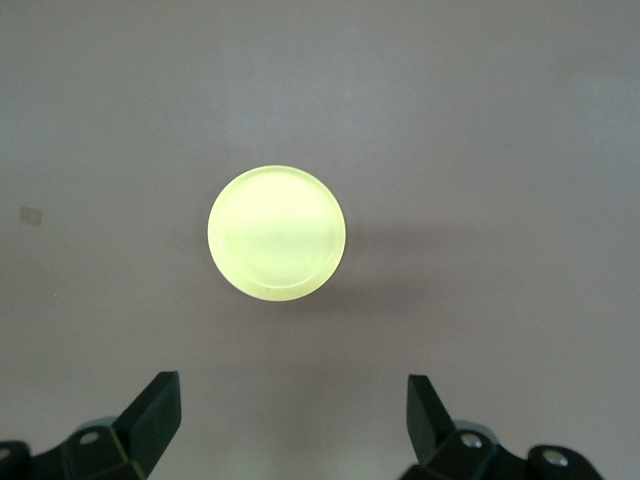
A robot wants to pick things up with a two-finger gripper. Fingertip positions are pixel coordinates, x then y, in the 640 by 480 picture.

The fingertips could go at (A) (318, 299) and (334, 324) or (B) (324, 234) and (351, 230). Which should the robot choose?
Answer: B

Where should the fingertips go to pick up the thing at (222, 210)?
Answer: [[212, 193], [238, 209]]

